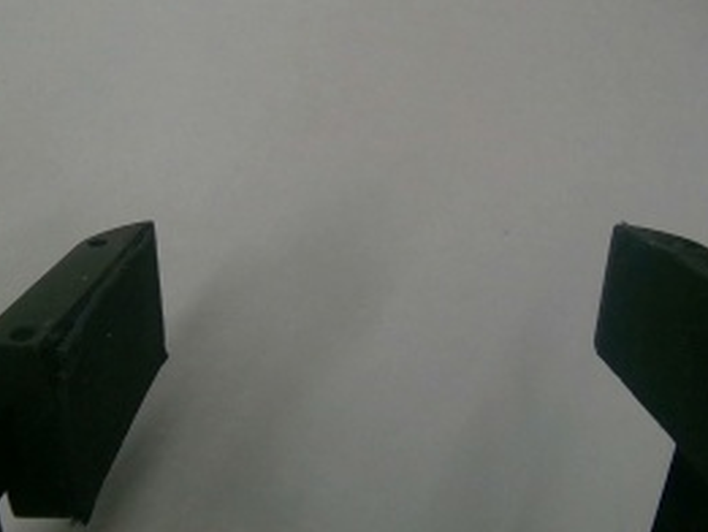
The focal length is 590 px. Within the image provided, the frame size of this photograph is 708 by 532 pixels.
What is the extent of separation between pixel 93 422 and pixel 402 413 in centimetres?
8.1

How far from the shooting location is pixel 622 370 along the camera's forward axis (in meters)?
0.098

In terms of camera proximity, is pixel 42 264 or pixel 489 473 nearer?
pixel 42 264

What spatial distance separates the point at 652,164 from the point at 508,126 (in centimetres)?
5.3

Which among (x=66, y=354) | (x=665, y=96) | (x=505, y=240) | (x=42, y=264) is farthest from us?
(x=665, y=96)

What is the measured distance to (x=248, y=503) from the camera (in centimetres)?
12.2

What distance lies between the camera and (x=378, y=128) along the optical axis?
162 mm

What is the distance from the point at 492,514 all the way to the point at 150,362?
9.0 centimetres

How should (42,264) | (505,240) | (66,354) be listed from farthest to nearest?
(505,240), (42,264), (66,354)

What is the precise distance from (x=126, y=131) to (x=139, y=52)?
0.023m

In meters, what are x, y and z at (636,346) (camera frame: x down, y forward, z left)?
(0.013, 0.095, -0.044)

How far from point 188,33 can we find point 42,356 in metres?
0.113

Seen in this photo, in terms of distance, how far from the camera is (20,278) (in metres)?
0.119

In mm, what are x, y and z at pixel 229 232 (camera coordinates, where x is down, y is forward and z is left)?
(-8, 138, 30)

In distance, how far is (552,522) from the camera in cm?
14.3

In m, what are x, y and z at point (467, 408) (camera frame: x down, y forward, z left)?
(0.034, 0.145, -0.027)

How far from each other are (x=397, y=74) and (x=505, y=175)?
4.3 centimetres

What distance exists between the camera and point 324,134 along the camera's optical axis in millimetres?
155

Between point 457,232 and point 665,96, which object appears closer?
point 457,232

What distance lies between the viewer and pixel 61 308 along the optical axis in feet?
0.229

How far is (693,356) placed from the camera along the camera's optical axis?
8.4 centimetres

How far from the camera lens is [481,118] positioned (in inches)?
6.90

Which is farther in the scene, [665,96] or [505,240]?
[665,96]
